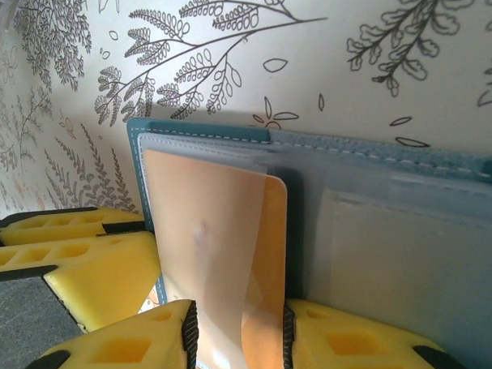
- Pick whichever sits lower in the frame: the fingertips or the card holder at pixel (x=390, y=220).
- the fingertips
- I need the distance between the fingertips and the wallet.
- 4.8 centimeters
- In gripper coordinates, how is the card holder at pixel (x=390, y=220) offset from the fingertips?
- 3.0 centimeters right; 4.0 centimeters up; 1.5 centimeters back
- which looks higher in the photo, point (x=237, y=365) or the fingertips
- the fingertips
